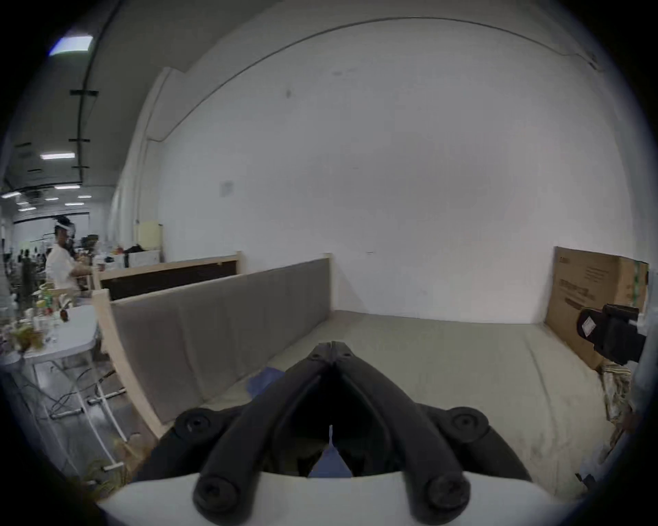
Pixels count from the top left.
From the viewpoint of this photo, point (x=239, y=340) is six hundred four millimetres away.
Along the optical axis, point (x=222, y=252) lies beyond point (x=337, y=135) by six hundred two millimetres.
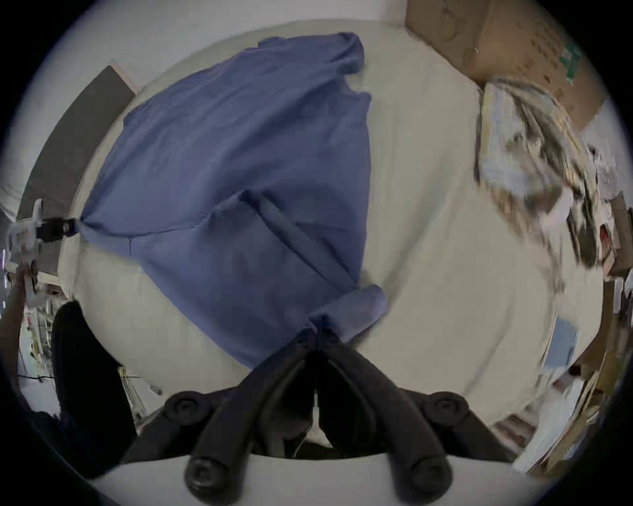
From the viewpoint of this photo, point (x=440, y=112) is one hundred fifty-nine millimetres away.
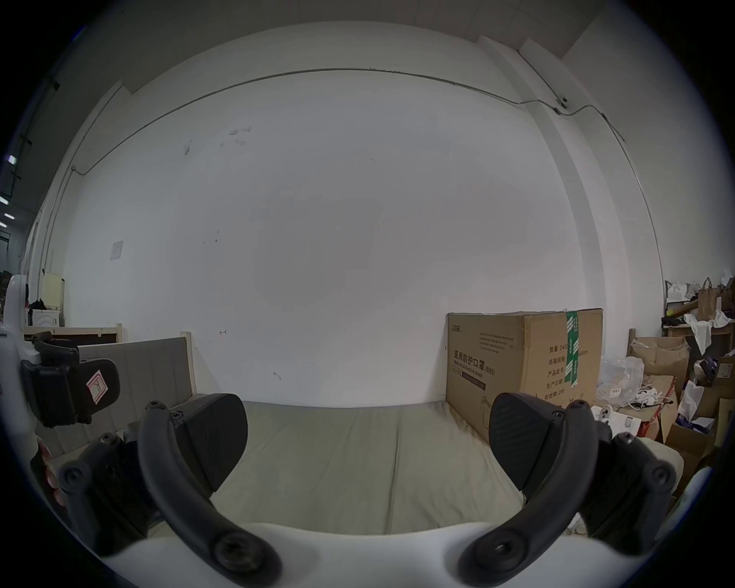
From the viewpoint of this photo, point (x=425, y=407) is one thousand fifty-eight millimetres away.
